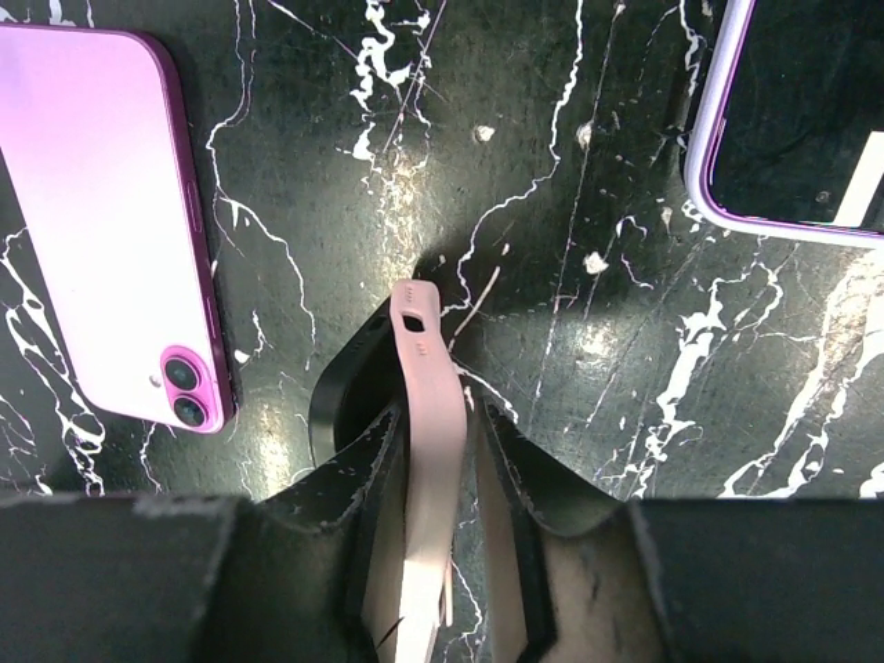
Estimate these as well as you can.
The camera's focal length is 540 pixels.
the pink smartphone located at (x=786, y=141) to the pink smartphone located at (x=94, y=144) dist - 7.8 inches
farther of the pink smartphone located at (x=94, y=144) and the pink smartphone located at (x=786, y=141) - the pink smartphone located at (x=94, y=144)
